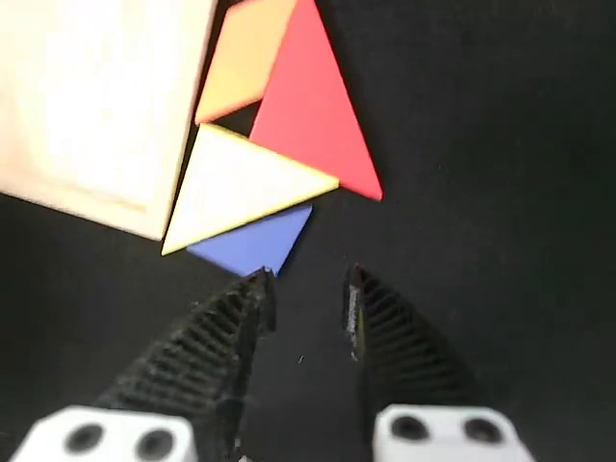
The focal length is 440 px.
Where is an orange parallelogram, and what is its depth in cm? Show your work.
Pixel: (246, 58)
Opposite edges: (214, 50), (270, 70)
Span in the image = √((270 − 214)² + (70 − 50)²) = 59 px
True span ≈ 2.6 cm
Depth = focal length × true span / span in the image = 440 × 2.6 / 59 = 19.4 cm
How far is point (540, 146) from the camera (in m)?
0.21
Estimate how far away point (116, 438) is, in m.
0.07
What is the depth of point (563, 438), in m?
0.28
